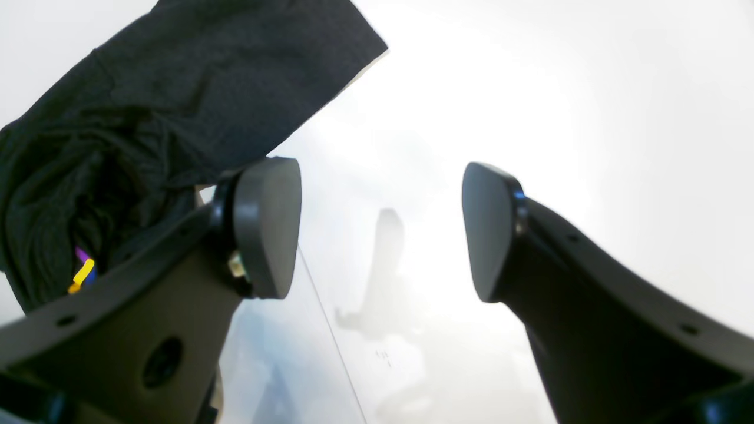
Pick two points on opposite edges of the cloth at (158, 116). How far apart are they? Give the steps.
Physical span ≈ 14.2 cm
Edge pixels: (103, 44), (209, 183)
Apparent span = √((209 - 103)² + (183 - 44)²) = 175 px
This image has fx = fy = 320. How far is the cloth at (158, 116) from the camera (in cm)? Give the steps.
Distance from the camera = focal length × physical span / apparent span = 320 × 14.2 / 175 = 26.0 cm
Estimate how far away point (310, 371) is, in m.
0.280
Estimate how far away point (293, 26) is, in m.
0.260
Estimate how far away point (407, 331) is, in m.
0.266
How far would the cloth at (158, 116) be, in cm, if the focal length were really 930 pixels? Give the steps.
Distance from the camera = focal length × physical span / apparent span = 930 × 14.2 / 175 = 75.5 cm
